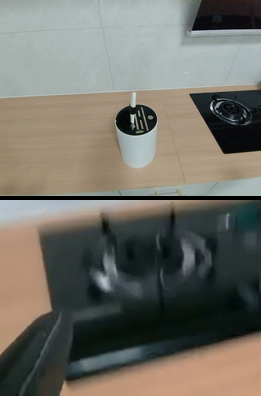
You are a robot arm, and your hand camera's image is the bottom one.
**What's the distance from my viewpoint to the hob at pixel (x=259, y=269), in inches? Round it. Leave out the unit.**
26

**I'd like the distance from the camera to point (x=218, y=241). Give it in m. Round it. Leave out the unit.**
0.72

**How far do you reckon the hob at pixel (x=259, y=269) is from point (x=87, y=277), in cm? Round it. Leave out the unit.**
28

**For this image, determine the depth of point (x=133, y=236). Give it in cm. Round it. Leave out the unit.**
75

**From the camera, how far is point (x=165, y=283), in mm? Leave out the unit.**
638

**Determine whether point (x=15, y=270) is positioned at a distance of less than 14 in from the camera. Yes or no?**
No.

